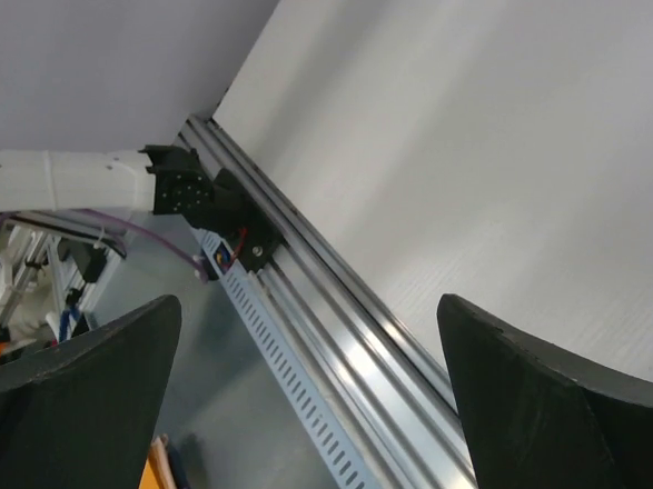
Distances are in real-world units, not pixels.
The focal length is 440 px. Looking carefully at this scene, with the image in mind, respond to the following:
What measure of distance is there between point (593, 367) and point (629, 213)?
0.903ft

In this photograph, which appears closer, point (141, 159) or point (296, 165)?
point (141, 159)

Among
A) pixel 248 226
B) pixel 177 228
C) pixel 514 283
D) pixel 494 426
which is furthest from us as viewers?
pixel 177 228

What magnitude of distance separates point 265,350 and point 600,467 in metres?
0.478

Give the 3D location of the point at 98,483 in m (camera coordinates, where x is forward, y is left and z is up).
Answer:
(0.093, 0.049, -0.052)

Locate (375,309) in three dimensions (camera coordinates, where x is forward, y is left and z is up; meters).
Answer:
(0.437, -0.049, -0.065)

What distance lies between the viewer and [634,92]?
32.1 centimetres

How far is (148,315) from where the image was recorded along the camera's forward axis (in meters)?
0.119

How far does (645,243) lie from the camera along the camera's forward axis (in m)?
0.297

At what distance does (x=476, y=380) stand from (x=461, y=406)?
0.054ft

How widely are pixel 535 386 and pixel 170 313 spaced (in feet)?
0.342

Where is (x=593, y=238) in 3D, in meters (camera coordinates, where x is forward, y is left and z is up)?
(0.319, -0.195, 0.004)

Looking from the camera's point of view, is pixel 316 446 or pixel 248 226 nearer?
pixel 316 446

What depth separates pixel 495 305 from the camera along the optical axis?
356 millimetres

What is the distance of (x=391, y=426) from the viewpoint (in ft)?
1.288

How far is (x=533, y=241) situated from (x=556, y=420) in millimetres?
296

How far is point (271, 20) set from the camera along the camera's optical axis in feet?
2.275

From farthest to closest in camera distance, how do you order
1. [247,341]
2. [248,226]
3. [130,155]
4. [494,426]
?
[248,226] > [247,341] > [130,155] > [494,426]

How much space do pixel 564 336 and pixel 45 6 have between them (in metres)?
0.767

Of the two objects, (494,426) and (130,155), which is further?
(130,155)

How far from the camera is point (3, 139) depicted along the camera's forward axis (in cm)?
67.7

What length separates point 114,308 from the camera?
83.8 cm

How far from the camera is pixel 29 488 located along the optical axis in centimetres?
7.1
